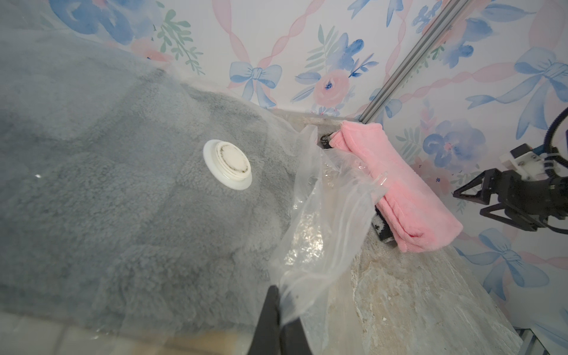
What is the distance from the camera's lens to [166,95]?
223 millimetres

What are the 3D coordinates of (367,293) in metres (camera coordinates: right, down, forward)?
(0.164, 0.198, 0.373)

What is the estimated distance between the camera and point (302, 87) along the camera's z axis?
1.981ft

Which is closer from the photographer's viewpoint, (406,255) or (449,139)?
(406,255)

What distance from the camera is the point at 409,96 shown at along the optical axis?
69.0 centimetres

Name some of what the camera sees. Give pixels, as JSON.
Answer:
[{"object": "vacuum bag", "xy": [319, 234]}]

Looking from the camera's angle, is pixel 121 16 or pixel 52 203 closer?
pixel 52 203

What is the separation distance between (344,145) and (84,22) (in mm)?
559

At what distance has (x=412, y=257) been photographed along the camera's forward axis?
47.4 centimetres

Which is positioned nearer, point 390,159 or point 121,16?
point 121,16

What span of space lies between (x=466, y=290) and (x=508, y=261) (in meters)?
0.157

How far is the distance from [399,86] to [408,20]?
0.193m

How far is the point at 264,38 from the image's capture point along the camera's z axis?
18.09 inches

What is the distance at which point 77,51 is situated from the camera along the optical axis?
8.38 inches

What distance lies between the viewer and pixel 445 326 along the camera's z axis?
1.314 ft

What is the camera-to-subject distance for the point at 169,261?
0.419 ft

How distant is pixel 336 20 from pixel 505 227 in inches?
26.21

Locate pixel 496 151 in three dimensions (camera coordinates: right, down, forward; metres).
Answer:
(0.572, -0.074, 0.522)
